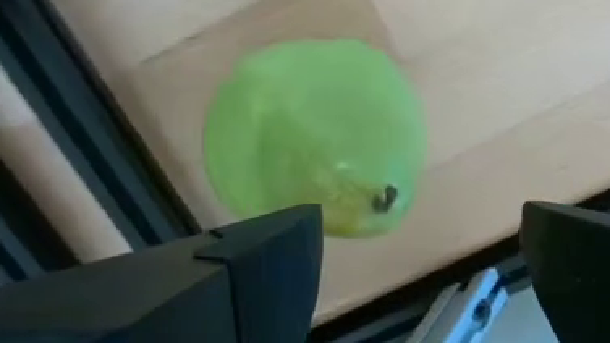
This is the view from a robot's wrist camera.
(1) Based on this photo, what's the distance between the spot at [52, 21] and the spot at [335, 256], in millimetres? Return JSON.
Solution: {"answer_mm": 159}
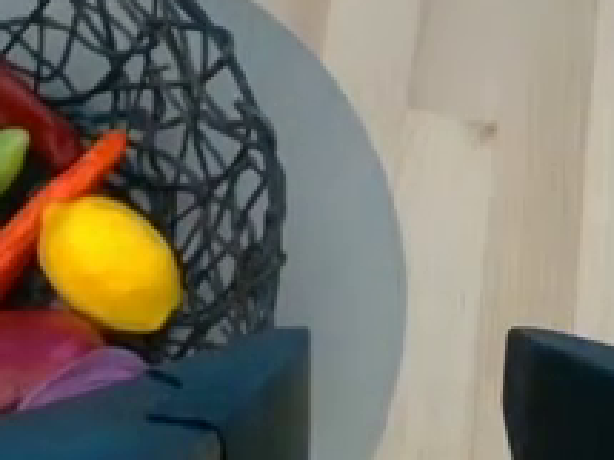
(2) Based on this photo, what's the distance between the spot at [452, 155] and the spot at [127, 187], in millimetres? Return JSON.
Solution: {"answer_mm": 160}
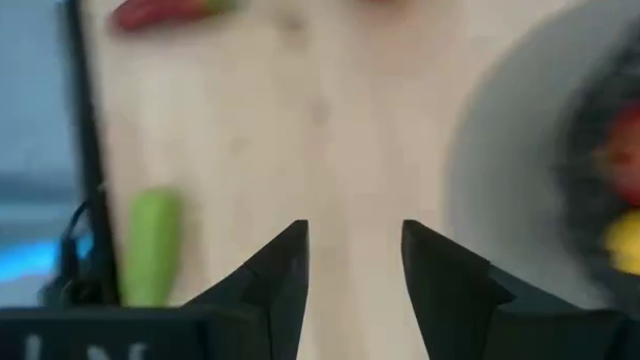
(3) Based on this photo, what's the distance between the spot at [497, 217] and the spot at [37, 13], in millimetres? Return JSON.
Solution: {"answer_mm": 551}
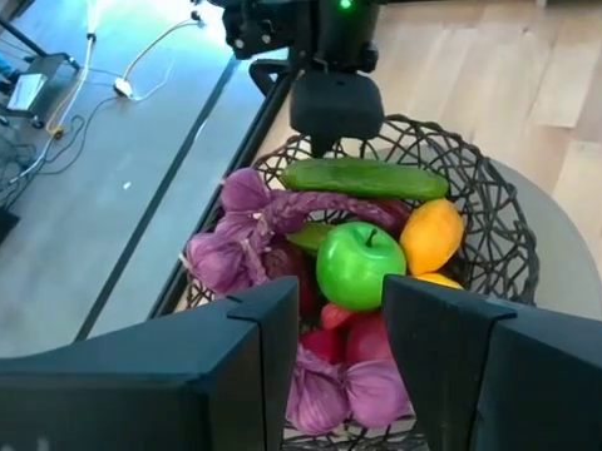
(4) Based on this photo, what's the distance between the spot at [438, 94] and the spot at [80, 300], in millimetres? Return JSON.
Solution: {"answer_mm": 1910}
